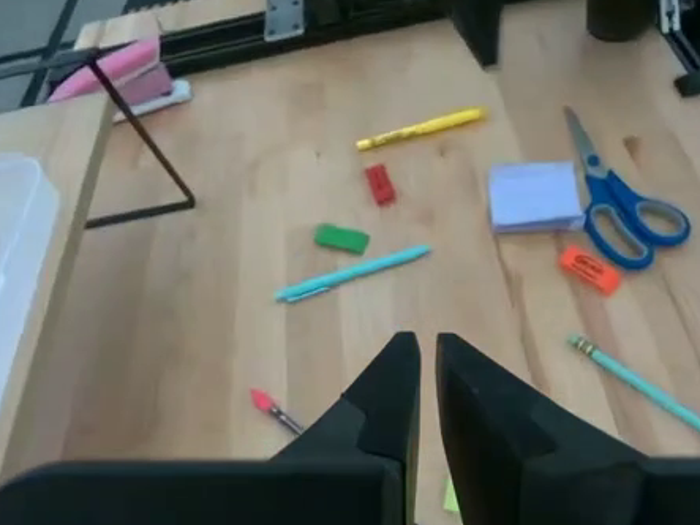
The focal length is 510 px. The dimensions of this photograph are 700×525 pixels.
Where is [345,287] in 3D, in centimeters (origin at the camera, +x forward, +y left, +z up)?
(44.3, 0.3, -2.1)

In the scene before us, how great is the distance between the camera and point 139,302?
1.591 feet

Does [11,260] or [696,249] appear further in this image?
[696,249]

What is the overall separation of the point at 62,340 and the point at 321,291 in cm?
24.5

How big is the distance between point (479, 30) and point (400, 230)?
0.191 metres

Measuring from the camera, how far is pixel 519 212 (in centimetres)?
44.0

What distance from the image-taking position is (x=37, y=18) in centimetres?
267.1

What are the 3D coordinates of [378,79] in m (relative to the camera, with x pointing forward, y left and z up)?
(0.582, -0.033, 0.207)

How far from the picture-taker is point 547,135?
486 millimetres

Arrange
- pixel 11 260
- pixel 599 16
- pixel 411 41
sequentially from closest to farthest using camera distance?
1. pixel 11 260
2. pixel 599 16
3. pixel 411 41

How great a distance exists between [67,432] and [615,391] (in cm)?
42.7

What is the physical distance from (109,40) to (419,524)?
75.4 centimetres

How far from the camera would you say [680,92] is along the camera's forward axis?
478 mm

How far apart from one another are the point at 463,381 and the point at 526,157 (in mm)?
440

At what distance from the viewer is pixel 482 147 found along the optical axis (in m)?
0.495

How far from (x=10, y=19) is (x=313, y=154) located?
299.2 cm

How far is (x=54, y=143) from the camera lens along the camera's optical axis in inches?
15.54

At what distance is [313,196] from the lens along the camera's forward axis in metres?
0.508

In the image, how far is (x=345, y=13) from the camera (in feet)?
2.062

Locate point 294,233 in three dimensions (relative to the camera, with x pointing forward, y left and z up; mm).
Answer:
(489, 51, 28)

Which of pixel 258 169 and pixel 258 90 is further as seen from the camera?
pixel 258 90

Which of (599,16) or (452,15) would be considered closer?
(452,15)

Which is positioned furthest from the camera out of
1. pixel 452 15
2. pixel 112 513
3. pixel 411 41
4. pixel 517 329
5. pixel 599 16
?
pixel 411 41
